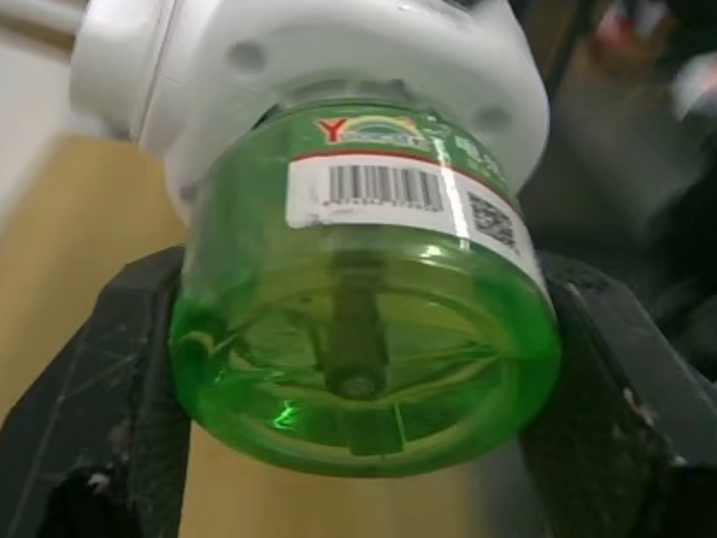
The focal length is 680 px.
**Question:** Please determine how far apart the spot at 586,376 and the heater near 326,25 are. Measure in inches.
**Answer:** roughly 2.1 inches

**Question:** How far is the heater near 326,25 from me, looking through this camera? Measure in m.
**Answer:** 0.090 metres from the camera.

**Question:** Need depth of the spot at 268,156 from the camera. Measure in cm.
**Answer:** Somewhere near 7.6 centimetres.

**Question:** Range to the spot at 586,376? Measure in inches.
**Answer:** Estimated at 2.8 inches.

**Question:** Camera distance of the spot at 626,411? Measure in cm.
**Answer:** The depth is 6.7 centimetres.

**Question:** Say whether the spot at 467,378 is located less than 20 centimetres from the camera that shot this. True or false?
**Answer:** true

